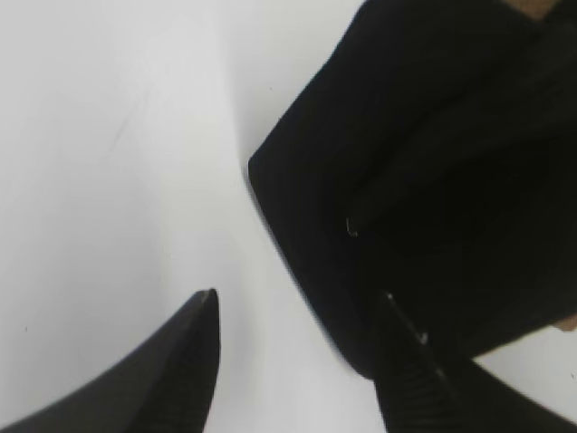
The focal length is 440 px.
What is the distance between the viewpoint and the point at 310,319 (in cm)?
25.2

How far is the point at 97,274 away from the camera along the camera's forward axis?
0.24 metres

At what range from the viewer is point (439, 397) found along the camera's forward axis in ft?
0.25

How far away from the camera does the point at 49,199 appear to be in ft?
0.81

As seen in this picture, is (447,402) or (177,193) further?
(177,193)

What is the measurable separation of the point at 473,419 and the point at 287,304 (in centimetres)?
19.0

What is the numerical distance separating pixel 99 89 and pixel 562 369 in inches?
12.88

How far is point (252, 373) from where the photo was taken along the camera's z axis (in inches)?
9.38

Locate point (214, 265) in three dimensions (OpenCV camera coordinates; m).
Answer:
(-0.042, 0.028, 0.254)

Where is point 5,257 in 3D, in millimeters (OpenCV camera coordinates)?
(-145, 21, 232)

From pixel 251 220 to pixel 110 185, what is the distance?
0.272 feet

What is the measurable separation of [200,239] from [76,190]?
0.07 m

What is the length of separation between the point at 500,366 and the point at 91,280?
23.3 cm

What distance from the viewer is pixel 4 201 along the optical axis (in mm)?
241

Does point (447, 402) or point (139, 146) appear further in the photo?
point (139, 146)

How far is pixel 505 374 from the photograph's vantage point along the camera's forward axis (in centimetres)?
26.1

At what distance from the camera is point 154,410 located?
0.226 ft

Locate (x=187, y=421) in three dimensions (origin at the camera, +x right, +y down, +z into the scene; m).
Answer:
(-0.020, 0.041, 0.091)

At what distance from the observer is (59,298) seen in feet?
0.76

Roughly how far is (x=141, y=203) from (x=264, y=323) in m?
0.10
